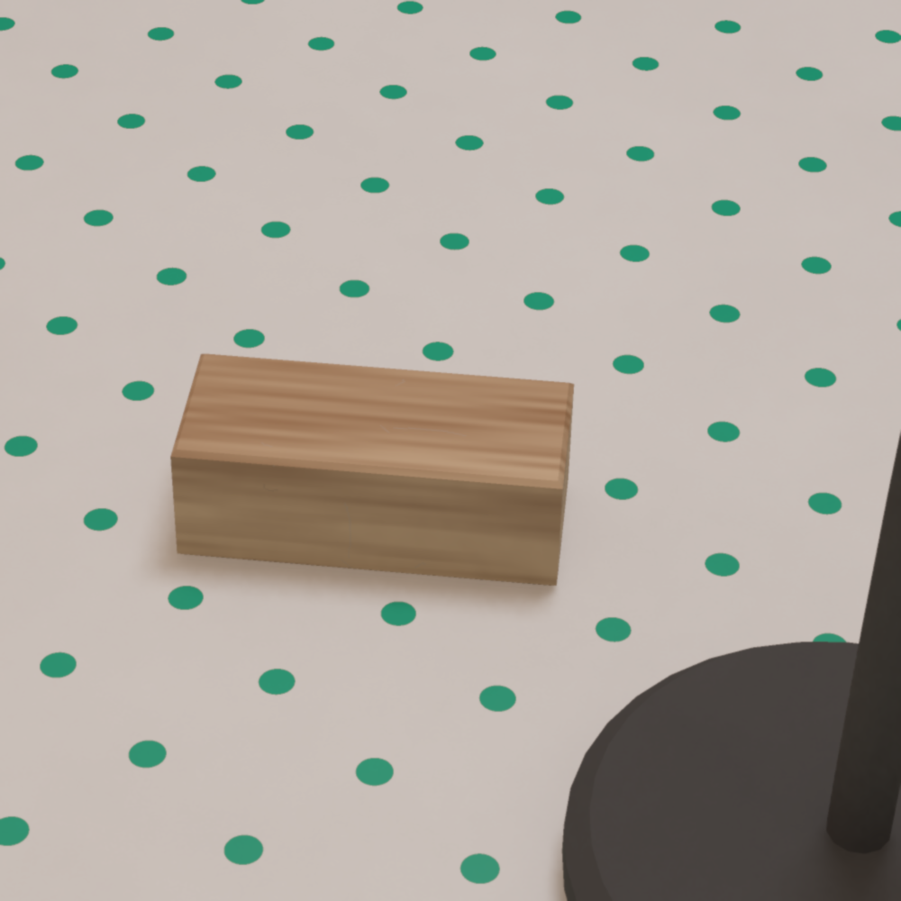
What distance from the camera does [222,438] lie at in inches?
23.00

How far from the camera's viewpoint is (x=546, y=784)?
1.797ft

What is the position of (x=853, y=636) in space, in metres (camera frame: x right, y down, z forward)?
(0.092, 0.043, 0.584)

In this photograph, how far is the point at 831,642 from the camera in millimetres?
557

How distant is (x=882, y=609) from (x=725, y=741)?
73 mm

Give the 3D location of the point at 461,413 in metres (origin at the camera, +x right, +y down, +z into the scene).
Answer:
(0.003, -0.009, 0.593)

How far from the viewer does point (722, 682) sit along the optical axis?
21.54 inches

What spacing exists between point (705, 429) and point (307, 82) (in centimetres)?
19.2

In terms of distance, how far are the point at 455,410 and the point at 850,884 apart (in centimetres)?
15.2

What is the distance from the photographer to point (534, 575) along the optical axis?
592 millimetres

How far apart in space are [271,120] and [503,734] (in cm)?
25.3

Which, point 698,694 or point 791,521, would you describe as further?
point 791,521

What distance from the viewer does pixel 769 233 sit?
2.317ft

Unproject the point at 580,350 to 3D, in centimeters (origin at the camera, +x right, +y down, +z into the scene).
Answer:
(3.4, -2.6, 66.4)

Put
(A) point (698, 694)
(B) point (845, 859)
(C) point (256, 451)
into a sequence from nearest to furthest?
1. (B) point (845, 859)
2. (A) point (698, 694)
3. (C) point (256, 451)

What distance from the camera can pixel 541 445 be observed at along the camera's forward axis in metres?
0.584

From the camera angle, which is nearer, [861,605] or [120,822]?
[120,822]

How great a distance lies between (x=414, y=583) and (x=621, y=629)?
0.050 metres

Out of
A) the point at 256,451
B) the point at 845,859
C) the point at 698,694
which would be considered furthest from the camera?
the point at 256,451

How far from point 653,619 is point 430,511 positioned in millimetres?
57

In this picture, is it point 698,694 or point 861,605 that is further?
point 861,605

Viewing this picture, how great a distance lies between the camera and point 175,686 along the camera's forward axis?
1.865 ft

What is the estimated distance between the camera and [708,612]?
59.0 centimetres
